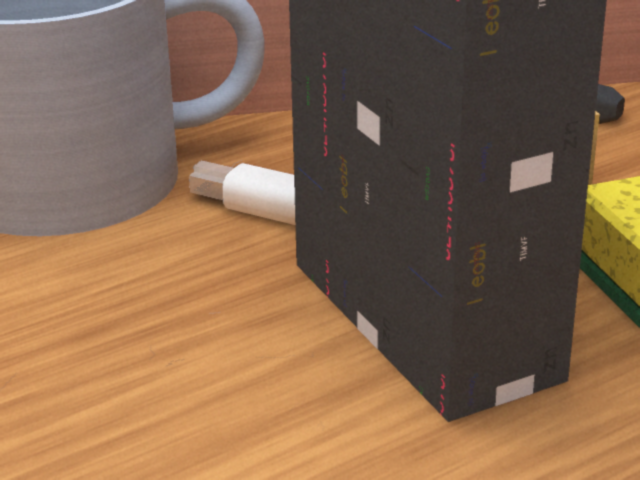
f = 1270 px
Estimate depth: the plug at x=247, y=189. Measure in m. Format: JSON
Answer:
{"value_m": 0.43}
Please report the distance between the lens and the mug at x=100, y=108. Measure in m. Format: JSON
Answer:
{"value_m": 0.41}
What's the range from the camera to the spot at pixel x=522, y=196 (m)? Format: JSON
Answer:
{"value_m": 0.31}
Depth to the spot at pixel x=361, y=39, please. Measure in m. Format: JSON
Answer:
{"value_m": 0.33}
Work out how far the spot at pixel x=282, y=42 is from the camera's viewpoint. Measure in m. Format: JSON
Answer:
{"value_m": 0.50}
What's the as-the-crow-flies distance from the mug at x=100, y=108 to the plug at x=247, y=189 (m)? Format: JSON
Answer:
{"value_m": 0.06}
Is the spot at pixel x=12, y=117 nearer to the point the photo was taken from than the spot at pixel x=390, y=154? Format: JSON
Answer:
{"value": false}
